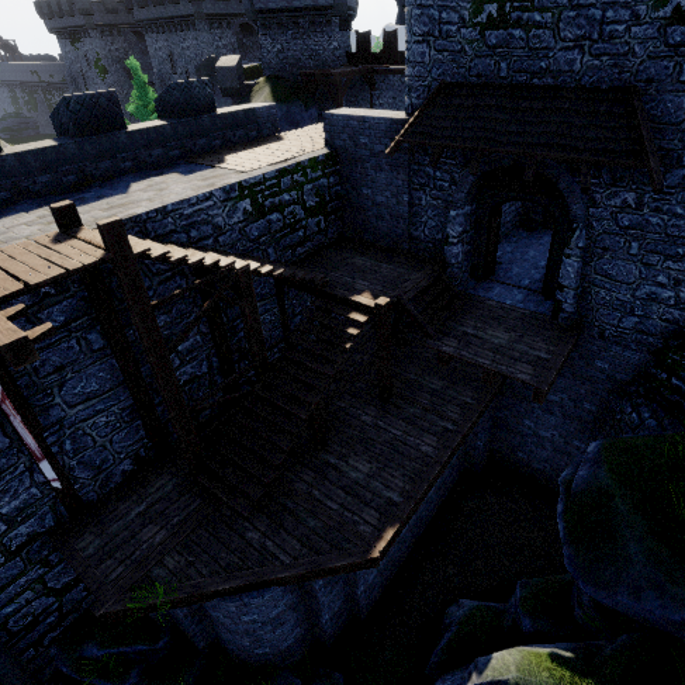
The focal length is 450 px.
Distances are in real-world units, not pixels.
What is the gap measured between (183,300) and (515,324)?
8.43 m

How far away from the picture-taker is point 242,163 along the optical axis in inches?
490

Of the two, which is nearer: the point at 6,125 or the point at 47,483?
the point at 47,483

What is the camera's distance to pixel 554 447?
13927 millimetres

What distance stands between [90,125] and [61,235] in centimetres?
510

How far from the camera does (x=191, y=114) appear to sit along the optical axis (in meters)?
13.5

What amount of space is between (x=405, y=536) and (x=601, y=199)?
33.0 feet

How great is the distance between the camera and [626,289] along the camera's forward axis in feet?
33.7

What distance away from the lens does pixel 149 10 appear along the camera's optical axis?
4209cm

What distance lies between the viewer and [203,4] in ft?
126

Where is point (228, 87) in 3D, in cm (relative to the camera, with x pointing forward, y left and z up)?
(2812, 721, 1632)

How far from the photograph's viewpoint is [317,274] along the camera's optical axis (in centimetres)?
1213

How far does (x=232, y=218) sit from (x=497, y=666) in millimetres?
11107

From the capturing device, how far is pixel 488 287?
13.2 metres

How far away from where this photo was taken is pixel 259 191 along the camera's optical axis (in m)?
11.7

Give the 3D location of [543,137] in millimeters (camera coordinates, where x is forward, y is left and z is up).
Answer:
(9196, -4355, 4445)

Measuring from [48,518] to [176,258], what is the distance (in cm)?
654

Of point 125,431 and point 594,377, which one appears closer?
point 125,431

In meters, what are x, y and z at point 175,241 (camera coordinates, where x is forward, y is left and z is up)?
(10.34, 3.78, 2.34)

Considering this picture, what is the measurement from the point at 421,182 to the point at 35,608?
45.6ft

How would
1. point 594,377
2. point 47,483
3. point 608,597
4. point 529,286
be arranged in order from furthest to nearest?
point 529,286
point 594,377
point 47,483
point 608,597

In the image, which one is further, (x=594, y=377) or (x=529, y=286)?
(x=529, y=286)

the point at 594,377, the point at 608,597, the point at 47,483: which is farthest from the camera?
the point at 594,377
